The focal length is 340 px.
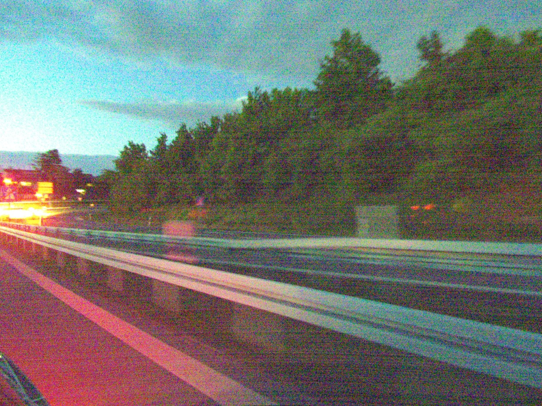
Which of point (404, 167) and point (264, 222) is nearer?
point (404, 167)

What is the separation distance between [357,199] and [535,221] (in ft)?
34.7

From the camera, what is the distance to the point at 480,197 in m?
19.3

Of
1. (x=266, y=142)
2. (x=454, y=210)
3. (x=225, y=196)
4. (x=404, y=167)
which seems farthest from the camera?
(x=266, y=142)

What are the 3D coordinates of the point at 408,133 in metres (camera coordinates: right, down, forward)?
(12.05, -5.95, 29.38)

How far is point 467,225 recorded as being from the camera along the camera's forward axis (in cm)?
1774

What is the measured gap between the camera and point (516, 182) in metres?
18.3

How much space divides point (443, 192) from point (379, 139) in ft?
19.2

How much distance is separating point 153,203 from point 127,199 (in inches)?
338

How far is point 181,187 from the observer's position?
42986mm

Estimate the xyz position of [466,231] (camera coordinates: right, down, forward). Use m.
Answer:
(10.22, 1.47, 17.41)

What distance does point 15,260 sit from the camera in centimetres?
1060

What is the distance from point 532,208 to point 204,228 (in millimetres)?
22497

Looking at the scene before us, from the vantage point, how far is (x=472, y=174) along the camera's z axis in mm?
19594

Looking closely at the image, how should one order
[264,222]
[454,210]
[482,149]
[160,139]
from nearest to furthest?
1. [454,210]
2. [482,149]
3. [264,222]
4. [160,139]

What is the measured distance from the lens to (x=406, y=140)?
82.4ft

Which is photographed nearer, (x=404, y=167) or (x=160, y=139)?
(x=404, y=167)

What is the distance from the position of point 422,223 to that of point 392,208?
238cm

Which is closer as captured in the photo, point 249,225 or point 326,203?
point 326,203

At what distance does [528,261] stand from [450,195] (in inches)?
669

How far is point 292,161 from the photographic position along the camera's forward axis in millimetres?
30417

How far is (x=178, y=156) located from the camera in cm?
4793

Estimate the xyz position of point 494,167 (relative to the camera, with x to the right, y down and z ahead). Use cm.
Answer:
(1277, -198, 1900)
